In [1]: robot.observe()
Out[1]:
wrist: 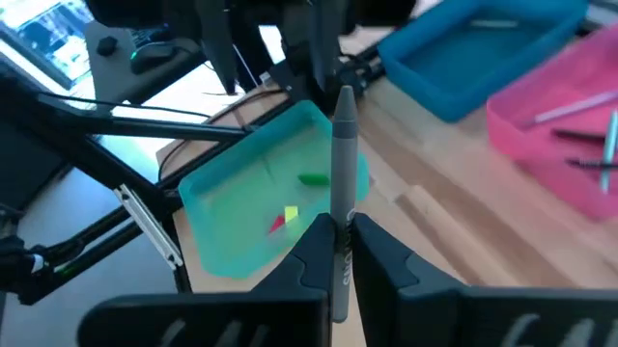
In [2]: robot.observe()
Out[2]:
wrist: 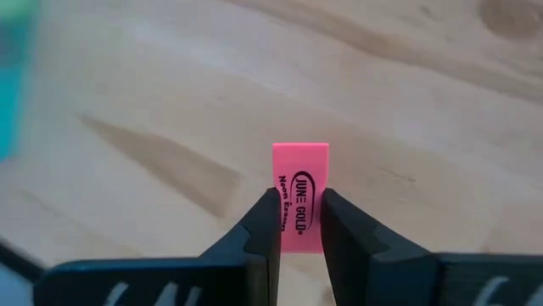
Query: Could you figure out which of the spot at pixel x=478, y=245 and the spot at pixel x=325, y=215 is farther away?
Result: The spot at pixel x=478, y=245, I'd say.
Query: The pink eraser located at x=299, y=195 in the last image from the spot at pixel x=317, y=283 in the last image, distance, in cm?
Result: That's roughly 7.9 cm.
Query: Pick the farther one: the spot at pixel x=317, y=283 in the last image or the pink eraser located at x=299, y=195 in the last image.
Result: The spot at pixel x=317, y=283 in the last image sits farther back.
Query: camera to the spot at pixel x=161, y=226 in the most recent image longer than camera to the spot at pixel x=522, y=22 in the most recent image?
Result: Yep.
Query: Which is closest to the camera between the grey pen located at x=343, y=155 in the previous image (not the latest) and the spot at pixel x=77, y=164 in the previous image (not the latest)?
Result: the grey pen located at x=343, y=155 in the previous image (not the latest)
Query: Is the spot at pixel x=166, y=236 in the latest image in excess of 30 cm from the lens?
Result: Nope.
